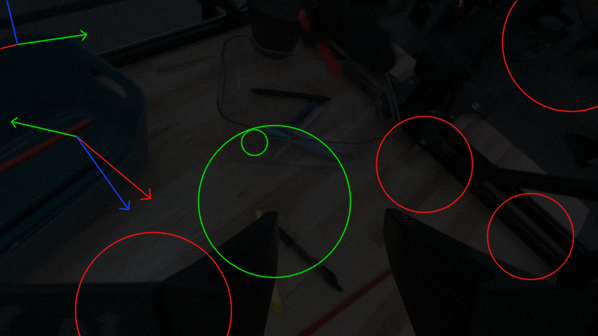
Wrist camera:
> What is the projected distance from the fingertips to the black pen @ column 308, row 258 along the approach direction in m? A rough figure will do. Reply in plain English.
Looking down the gripper's axis, the fingertips are behind the black pen @ column 308, row 258 by 0.25 metres.
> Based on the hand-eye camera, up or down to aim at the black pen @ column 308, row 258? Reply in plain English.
In the camera picture, the vertical way to aim at the black pen @ column 308, row 258 is down.
